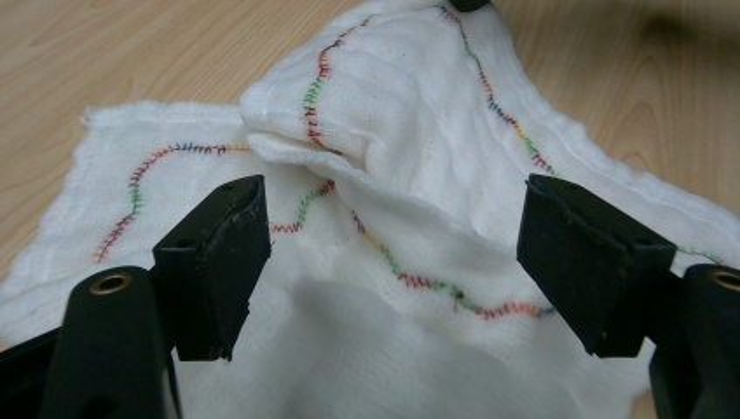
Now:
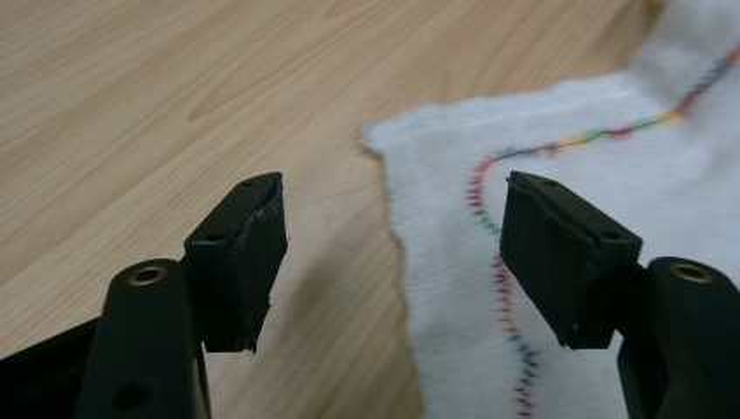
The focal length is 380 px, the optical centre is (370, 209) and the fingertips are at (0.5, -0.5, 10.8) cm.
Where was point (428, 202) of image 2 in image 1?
[101, 171]
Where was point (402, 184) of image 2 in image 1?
[91, 155]
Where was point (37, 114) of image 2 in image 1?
out of view
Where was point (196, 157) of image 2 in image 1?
out of view
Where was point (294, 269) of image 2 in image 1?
out of view
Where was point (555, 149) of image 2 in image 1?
[226, 150]
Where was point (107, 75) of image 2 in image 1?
out of view
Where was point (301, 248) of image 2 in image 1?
out of view
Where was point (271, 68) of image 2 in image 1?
out of view
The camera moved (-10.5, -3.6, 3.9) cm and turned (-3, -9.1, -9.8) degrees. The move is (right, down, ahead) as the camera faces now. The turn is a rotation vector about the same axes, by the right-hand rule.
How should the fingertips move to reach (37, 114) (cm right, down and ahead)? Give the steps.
Match in image 1: out of view, so can't triangulate
Depth by eye: about 14.7 cm
Right of the camera = (x - centre x) * depth / focal length = (37 - 370) * 14.7 / 380 = -12.9 cm
Down from the camera = (y - centre y) * depth / focal length = (114 - 209) * 14.7 / 380 = -3.7 cm
Offset = (right, down, depth) - fingertips = (-12.9, -3.7, 14.7) - (0.5, -0.5, 10.8) = (-13.4, -3.2, 3.9) cm
Between the fingers? no
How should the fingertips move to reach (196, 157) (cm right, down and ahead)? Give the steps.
Match in image 1: out of view, so can't triangulate
Depth by eye: about 13.8 cm
Right of the camera = (x - centre x) * depth / focal length = (196 - 370) * 13.8 / 380 = -6.3 cm
Down from the camera = (y - centre y) * depth / focal length = (157 - 209) * 13.8 / 380 = -1.9 cm
Offset = (right, down, depth) - fingertips = (-6.3, -1.9, 13.8) - (0.5, -0.5, 10.8) = (-6.8, -1.4, 3.0) cm
Between the fingers? no
